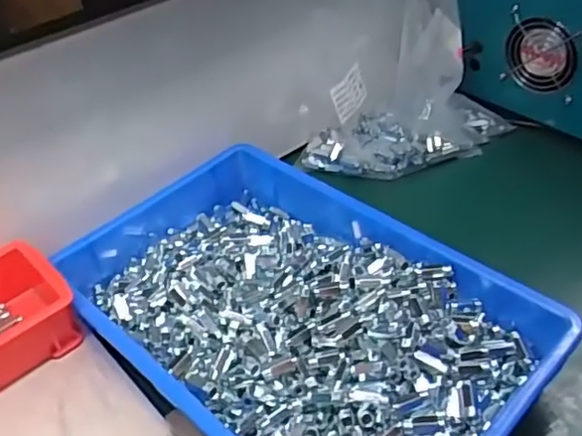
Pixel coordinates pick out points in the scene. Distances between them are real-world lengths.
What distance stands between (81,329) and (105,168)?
0.176 meters

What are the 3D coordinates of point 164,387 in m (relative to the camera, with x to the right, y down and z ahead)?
(-0.089, 0.120, 0.437)

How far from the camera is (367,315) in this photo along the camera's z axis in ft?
1.563

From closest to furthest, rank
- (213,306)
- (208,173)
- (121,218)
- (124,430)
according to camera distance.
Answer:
(124,430) → (213,306) → (121,218) → (208,173)

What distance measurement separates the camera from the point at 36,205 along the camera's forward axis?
57.8cm

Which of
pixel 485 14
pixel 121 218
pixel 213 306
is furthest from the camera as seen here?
pixel 485 14

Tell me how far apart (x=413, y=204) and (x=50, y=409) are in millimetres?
441

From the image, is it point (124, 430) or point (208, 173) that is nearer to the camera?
point (124, 430)

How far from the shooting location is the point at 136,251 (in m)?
0.582

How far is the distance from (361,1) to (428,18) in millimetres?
74

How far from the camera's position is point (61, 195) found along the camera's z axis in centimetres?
58.9

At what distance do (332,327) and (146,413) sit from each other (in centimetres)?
15.0

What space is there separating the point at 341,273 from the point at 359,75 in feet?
0.815

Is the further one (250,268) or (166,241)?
(166,241)

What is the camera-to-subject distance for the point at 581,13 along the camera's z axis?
63.4 centimetres

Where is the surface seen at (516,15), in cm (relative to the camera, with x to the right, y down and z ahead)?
(24.9, -22.4, 68.1)

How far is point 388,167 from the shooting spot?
68.9 cm

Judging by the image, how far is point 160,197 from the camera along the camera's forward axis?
1.943 feet

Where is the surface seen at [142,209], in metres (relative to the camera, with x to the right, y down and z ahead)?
(-0.141, -0.009, 0.579)

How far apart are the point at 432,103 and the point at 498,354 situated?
0.281m

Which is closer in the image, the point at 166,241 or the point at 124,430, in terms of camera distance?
the point at 124,430

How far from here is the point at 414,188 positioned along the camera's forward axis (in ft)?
2.324

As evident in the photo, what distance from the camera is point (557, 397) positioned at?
0.482 metres
